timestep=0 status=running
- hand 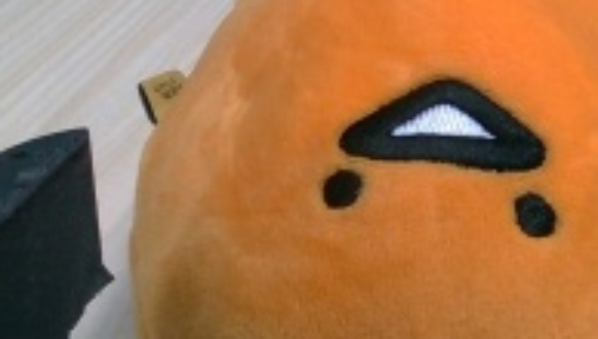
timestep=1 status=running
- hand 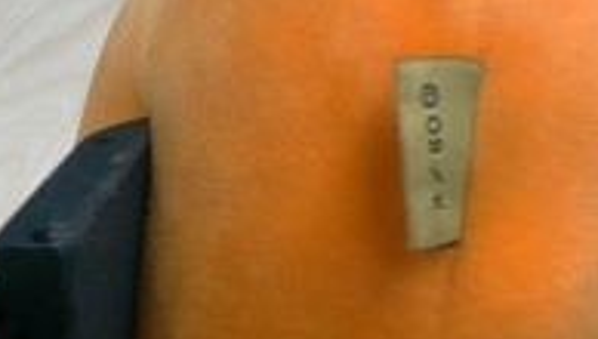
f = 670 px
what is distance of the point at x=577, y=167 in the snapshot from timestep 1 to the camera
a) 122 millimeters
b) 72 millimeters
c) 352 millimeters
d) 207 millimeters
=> b) 72 millimeters
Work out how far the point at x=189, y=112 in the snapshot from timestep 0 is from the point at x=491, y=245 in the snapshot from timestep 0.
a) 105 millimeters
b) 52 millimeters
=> b) 52 millimeters
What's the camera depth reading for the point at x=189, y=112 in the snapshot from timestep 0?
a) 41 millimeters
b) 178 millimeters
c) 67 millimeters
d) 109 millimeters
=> d) 109 millimeters
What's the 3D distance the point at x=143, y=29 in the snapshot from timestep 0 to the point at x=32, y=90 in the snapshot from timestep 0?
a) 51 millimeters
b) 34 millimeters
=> a) 51 millimeters
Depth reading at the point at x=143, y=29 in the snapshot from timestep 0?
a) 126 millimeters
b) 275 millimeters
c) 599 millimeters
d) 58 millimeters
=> b) 275 millimeters
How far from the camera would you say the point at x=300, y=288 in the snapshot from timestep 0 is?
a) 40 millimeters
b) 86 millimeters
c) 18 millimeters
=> b) 86 millimeters
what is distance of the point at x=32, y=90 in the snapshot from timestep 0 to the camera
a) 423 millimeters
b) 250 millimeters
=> b) 250 millimeters
